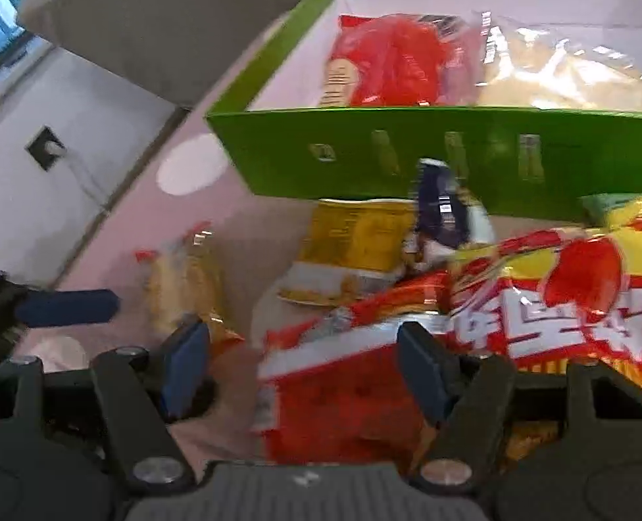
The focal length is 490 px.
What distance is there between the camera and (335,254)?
0.248 m

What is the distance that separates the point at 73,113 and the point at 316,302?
1.119m

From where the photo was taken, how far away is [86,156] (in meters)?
1.144

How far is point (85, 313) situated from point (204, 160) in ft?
0.584

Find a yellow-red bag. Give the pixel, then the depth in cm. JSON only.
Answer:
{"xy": [574, 295], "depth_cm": 13.1}

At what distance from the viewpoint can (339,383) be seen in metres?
0.180

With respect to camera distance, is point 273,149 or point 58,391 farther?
point 273,149

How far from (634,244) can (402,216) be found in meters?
0.129

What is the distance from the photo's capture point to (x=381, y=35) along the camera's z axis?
266 millimetres

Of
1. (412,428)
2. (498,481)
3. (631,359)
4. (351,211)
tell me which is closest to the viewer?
(498,481)

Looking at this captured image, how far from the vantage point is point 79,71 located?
1.079m

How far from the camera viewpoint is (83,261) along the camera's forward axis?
0.350m

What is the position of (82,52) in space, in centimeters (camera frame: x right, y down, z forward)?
(-42.9, -36.8, 74.6)

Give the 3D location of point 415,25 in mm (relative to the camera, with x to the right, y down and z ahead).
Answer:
(56, -135, 256)

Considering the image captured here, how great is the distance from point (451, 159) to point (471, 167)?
10 millimetres

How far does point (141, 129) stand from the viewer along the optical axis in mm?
1300

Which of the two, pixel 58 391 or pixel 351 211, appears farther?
pixel 351 211

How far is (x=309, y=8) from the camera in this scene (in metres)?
0.344

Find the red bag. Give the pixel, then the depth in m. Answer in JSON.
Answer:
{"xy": [337, 394], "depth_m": 0.179}
